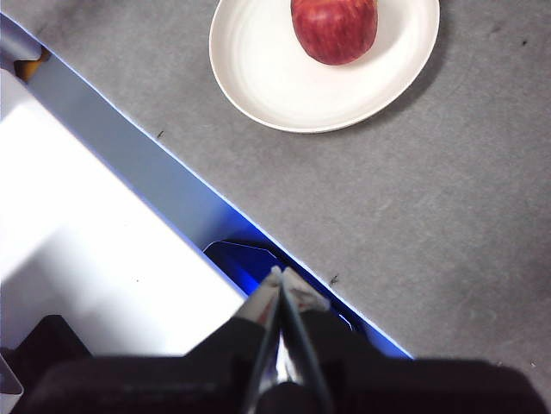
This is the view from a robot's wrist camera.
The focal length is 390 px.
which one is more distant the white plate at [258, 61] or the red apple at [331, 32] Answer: The white plate
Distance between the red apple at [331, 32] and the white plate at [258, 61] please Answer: 97 millimetres
